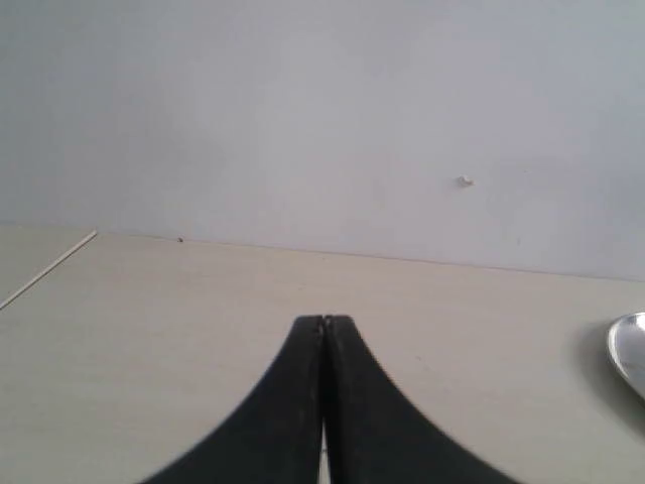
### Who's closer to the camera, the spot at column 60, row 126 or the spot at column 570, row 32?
spot at column 570, row 32

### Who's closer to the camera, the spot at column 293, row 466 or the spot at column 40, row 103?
spot at column 293, row 466

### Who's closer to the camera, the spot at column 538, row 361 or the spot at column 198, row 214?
spot at column 538, row 361

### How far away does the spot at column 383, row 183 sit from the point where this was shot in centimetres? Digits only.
65.4

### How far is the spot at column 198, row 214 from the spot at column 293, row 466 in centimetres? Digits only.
65.9

